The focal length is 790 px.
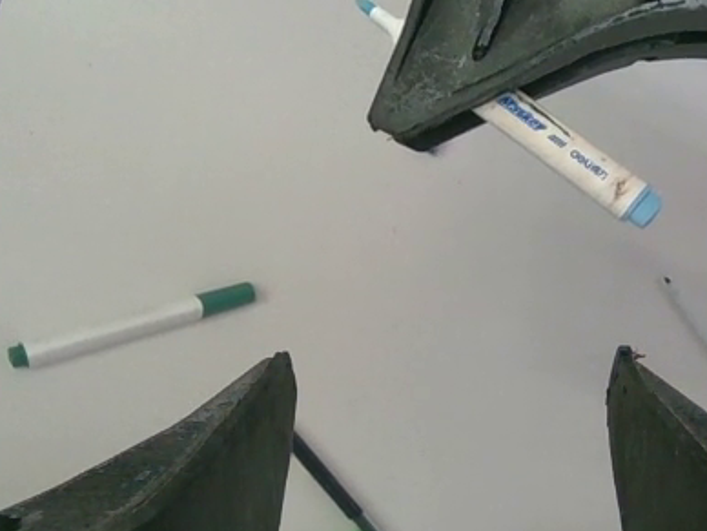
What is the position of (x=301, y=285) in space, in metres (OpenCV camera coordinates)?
(-0.028, 0.012, 0.464)

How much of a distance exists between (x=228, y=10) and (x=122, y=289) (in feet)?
0.562

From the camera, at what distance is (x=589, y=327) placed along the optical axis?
0.554 m

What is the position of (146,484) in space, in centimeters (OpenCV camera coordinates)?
(-2.3, 2.5, 9.2)

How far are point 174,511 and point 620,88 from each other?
584mm

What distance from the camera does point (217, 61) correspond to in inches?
18.14

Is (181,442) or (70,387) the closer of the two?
(181,442)

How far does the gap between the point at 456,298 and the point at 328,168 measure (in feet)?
0.382

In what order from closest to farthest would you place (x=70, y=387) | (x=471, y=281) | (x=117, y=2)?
1. (x=70, y=387)
2. (x=117, y=2)
3. (x=471, y=281)

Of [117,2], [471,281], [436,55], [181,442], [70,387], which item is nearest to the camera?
[181,442]

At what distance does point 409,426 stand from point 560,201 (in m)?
0.200

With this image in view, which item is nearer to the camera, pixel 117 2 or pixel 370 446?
pixel 117 2

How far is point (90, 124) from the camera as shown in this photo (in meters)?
0.427

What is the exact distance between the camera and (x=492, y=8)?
21.7 cm

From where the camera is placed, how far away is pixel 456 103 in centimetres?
22.5

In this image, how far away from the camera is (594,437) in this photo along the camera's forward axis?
1.783 ft

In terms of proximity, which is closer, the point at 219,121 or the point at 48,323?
the point at 48,323

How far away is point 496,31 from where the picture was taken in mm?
219

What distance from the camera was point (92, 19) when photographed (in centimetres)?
43.4

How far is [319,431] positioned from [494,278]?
0.159 m

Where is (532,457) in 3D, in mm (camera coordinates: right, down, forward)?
(122, 130, 518)

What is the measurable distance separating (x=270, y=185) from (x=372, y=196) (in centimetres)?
6.5

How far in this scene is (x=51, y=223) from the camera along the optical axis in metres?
0.412
